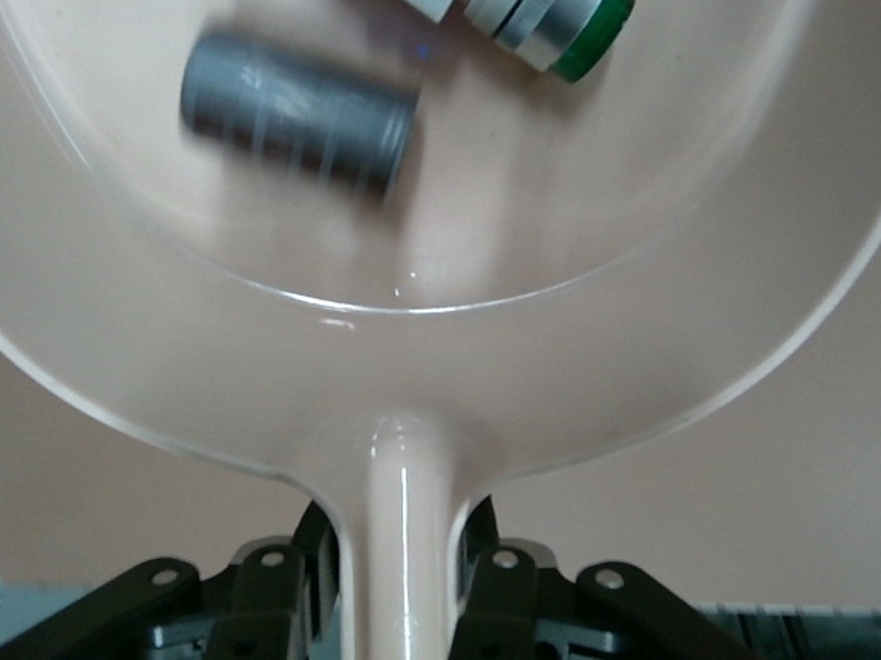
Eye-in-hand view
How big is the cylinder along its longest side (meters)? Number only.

0.058

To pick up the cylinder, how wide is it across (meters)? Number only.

0.029

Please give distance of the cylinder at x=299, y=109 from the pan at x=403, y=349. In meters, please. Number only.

0.069

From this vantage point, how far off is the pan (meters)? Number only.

0.166

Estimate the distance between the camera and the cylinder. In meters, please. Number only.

0.151

